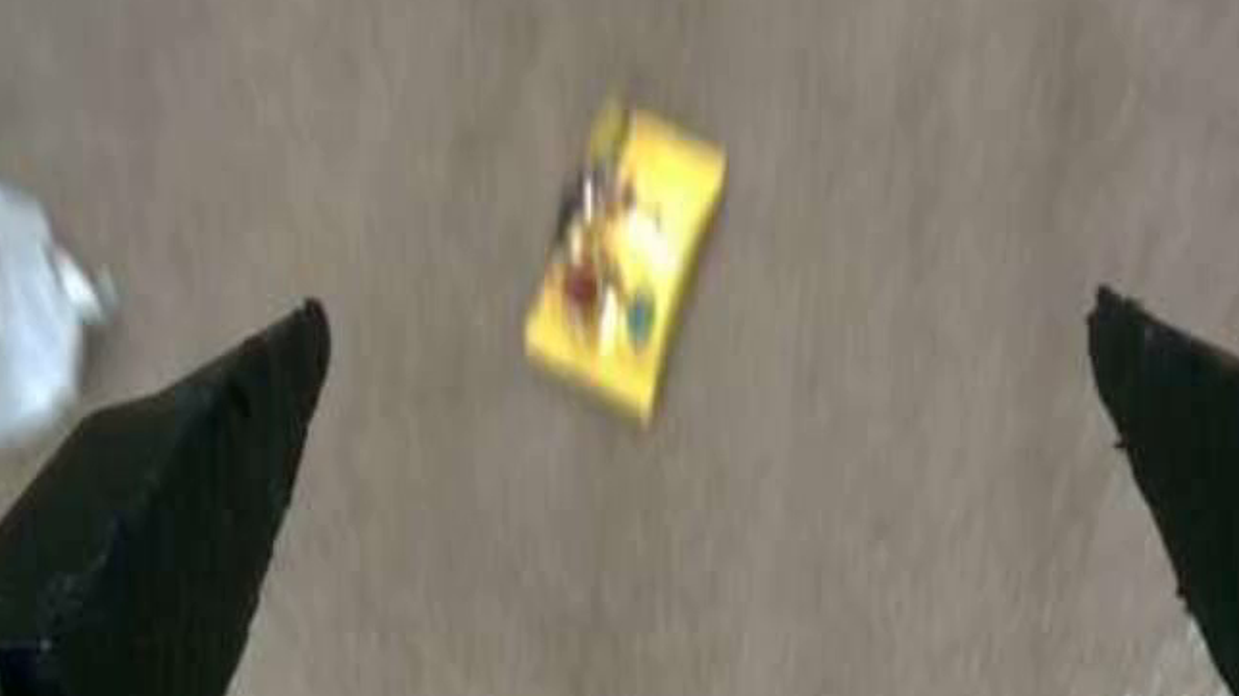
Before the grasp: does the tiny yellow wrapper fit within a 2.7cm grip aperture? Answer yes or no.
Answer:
no
